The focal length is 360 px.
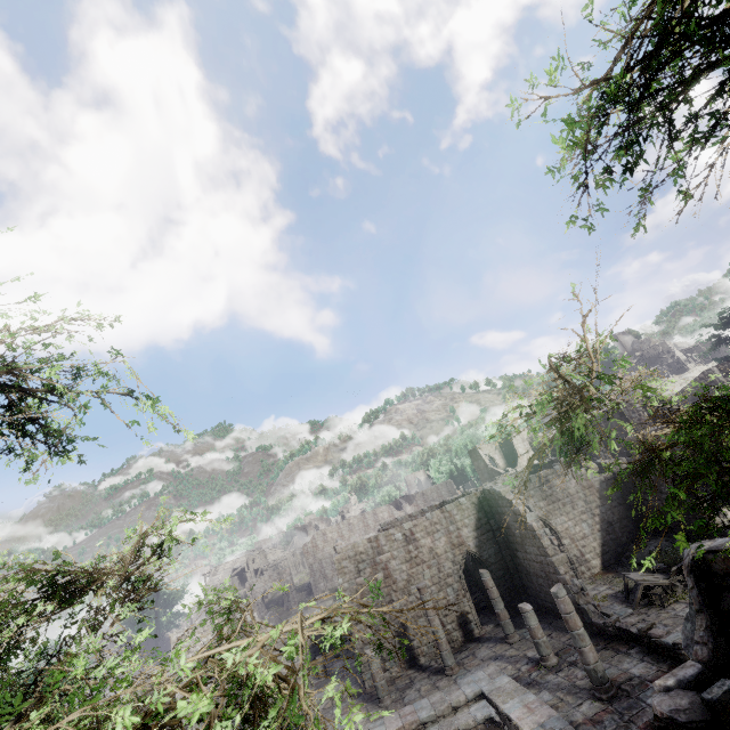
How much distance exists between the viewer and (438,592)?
21578 mm

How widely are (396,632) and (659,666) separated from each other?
12.5m

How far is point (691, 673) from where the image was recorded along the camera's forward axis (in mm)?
4691

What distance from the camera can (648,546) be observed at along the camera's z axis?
21719mm

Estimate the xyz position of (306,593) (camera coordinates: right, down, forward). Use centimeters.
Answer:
(-1025, 3990, 6369)

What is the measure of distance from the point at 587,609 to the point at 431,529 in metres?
8.78

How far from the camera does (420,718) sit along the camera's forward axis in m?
14.5

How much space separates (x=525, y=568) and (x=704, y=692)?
1903cm

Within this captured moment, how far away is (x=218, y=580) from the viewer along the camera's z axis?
229 feet

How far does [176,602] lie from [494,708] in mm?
73065

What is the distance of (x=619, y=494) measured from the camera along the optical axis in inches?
977

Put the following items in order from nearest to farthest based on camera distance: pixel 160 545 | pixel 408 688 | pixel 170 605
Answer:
pixel 160 545, pixel 408 688, pixel 170 605

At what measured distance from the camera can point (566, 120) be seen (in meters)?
1.77

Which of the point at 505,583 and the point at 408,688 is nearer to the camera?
the point at 408,688

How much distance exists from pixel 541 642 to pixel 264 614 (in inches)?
2373

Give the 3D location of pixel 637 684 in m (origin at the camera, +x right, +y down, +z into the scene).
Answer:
(9.10, 10.70, 12.20)

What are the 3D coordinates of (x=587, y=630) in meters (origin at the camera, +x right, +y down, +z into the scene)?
(10.31, 12.26, 16.88)

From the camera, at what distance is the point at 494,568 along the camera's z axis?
2230 centimetres

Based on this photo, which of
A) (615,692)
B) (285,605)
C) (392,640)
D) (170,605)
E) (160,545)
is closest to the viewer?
(160,545)

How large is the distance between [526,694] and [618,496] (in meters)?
16.3

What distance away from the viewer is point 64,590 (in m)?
4.54

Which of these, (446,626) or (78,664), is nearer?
(78,664)

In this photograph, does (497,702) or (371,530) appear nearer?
(497,702)
